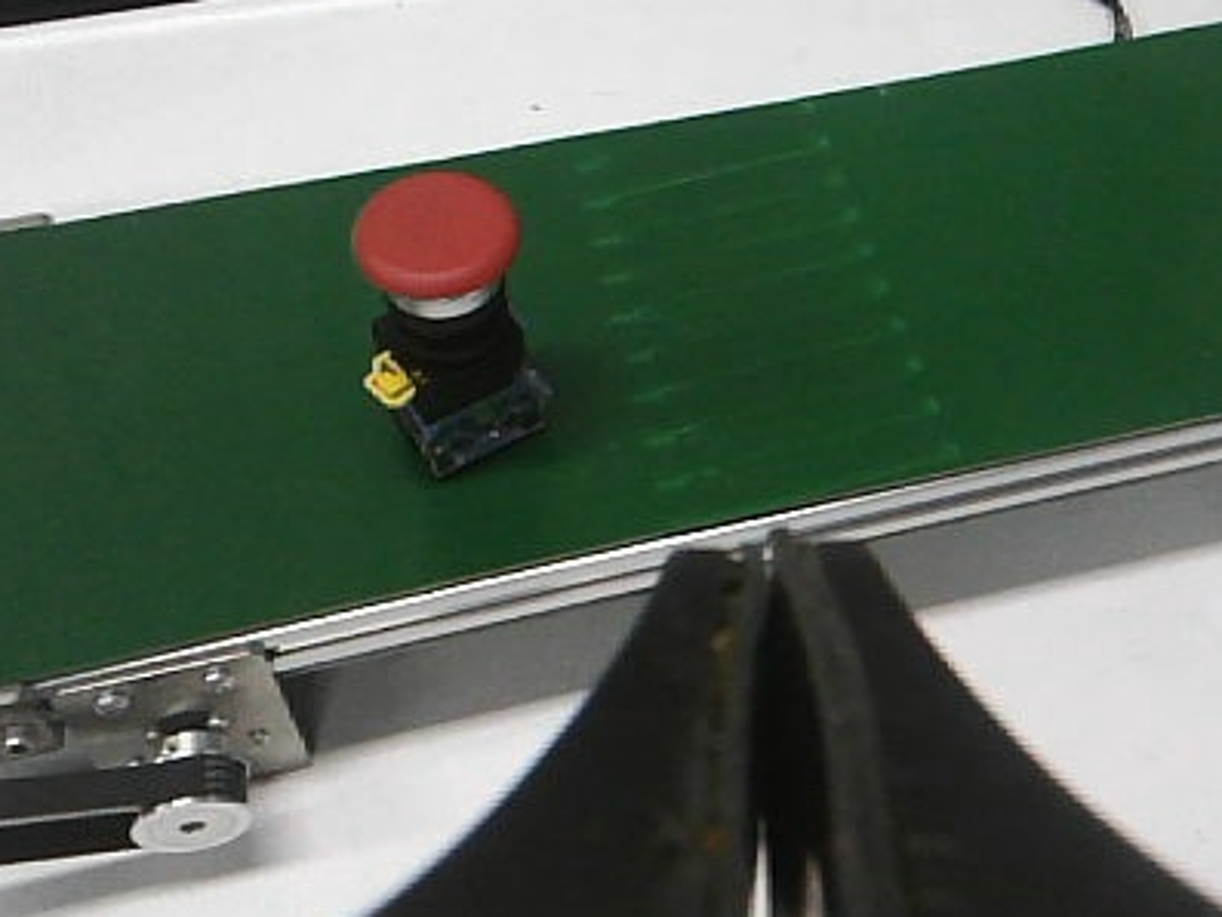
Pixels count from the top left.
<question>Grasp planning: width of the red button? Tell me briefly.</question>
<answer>Roughly 36mm.</answer>
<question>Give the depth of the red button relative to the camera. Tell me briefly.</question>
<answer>It's about 335mm away.</answer>
